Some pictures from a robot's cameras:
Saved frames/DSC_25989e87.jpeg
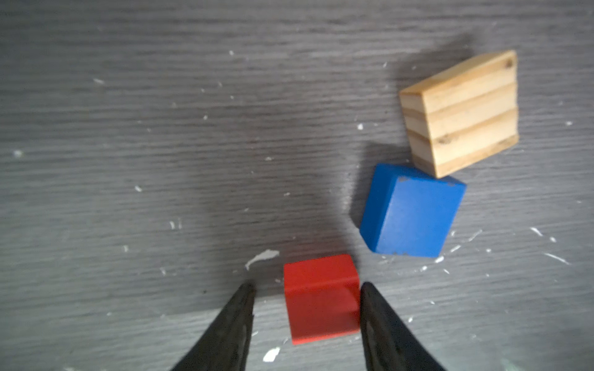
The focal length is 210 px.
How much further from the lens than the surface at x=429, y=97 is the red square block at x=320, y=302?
2.2 centimeters
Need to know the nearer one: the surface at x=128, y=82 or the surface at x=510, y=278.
the surface at x=128, y=82
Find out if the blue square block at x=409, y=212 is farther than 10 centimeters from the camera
no
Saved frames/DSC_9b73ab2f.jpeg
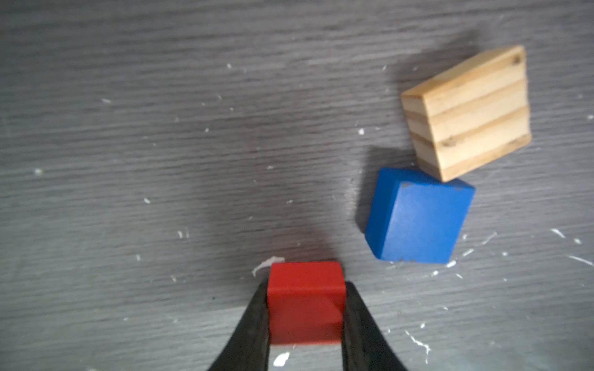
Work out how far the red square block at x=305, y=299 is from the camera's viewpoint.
8.1 centimeters
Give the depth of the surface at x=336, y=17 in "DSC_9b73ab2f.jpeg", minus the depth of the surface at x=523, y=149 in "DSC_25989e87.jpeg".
-2.5 centimeters
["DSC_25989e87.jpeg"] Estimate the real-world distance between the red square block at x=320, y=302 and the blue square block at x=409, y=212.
4.8 centimeters
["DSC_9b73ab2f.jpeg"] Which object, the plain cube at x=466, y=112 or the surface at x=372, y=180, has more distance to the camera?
the surface at x=372, y=180
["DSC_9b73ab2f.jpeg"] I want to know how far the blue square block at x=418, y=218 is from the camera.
7.3 centimeters
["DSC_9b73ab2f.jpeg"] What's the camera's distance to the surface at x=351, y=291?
8.5 centimeters
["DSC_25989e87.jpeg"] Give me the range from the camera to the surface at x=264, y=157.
7.7 centimeters
